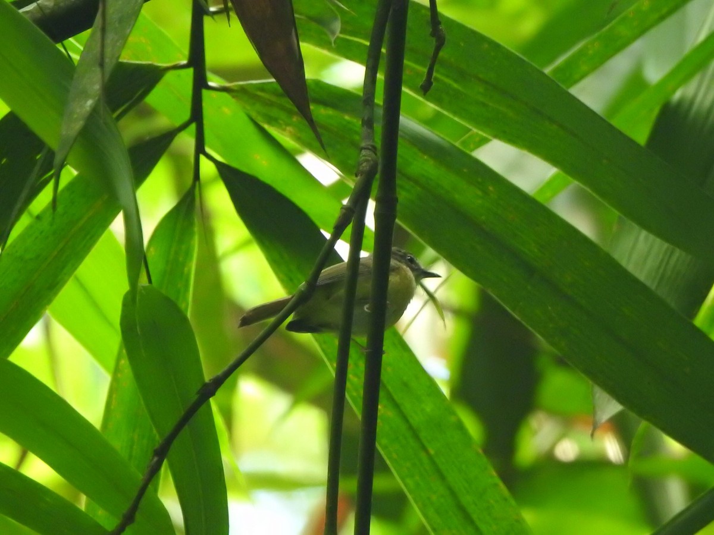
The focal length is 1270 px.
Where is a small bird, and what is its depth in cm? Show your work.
Location: (335, 295)
Endpoints: (239, 326), (439, 274)
Size in the image = √((439 − 239)² + (326 − 274)²) = 207 px
Real size ≈ 11.7 cm
Distance from the camera = focal length × real size ÷ size in the image = 1270 × 11.7 ÷ 207 = 71.8 cm
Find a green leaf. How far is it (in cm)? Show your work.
Location: (177, 284)
Endpoints: (100, 515), (191, 186)
Size in the image = √((191 − 100)² + (515 − 186)²) = 341 px
Real size ≈ 15.9 cm
Distance from the camera = focal length × real size ÷ size in the image = 1270 × 15.9 ÷ 341 = 59.2 cm
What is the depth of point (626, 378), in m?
0.54
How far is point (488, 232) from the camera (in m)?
0.57
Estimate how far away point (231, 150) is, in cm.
61.2
